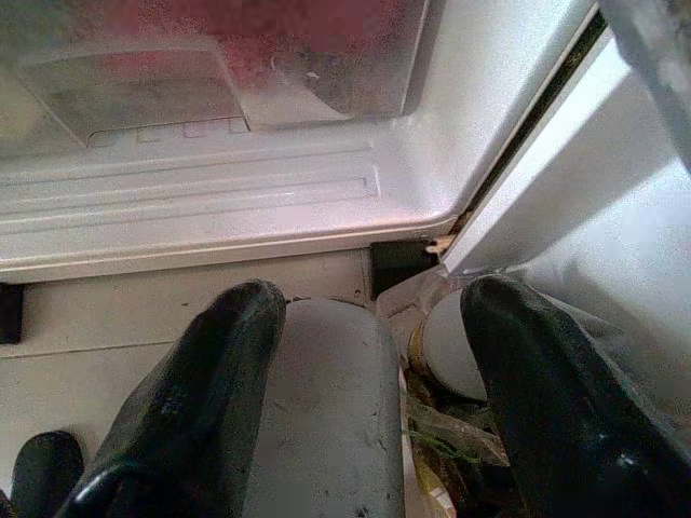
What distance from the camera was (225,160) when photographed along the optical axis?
16.64 inches

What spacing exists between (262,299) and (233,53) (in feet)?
1.21

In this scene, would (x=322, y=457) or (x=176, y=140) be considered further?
(x=176, y=140)

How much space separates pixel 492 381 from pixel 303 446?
0.04 meters

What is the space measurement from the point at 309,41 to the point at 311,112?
0.203ft

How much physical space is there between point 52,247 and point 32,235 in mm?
21

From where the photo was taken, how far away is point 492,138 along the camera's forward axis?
0.32m

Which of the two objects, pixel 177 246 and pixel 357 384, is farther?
pixel 177 246

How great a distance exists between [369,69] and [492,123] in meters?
0.16

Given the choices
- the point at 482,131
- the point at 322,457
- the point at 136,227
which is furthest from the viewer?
the point at 136,227

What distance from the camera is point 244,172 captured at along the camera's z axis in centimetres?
42.0

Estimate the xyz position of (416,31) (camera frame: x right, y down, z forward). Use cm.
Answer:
(6.4, -19.9, 39.0)

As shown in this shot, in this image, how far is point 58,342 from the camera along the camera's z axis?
0.52m

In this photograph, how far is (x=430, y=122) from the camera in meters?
0.41

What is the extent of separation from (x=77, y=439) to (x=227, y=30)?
0.49m

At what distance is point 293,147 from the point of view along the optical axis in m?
0.43

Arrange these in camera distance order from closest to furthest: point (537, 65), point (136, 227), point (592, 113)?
point (592, 113)
point (537, 65)
point (136, 227)

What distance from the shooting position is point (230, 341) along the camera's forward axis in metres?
0.07

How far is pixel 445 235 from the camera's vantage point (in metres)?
0.47

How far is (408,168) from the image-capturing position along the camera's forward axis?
1.415 feet

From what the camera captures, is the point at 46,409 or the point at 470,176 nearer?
the point at 470,176

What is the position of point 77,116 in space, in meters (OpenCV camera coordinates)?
(-0.260, -0.134, 0.423)

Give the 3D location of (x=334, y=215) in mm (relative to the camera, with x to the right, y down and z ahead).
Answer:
(-11, -40, 452)
